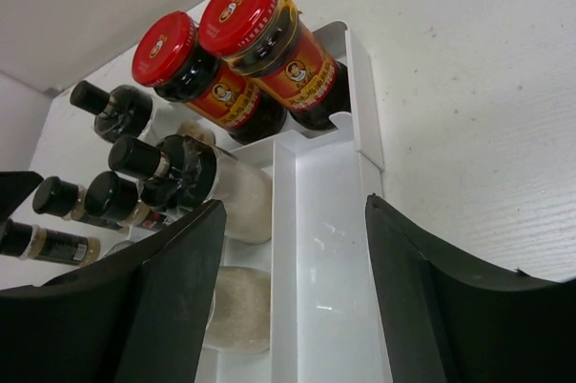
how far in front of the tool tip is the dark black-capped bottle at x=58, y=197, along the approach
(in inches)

5.2 in

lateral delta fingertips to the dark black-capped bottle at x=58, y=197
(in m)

left 0.247 m

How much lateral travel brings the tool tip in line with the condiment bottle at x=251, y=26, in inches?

left 1.1 in

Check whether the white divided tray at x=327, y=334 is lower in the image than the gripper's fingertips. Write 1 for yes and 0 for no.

1

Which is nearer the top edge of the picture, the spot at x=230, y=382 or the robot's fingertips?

the robot's fingertips

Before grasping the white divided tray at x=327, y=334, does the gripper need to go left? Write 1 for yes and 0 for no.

0

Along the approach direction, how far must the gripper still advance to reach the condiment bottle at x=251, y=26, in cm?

13.2 cm

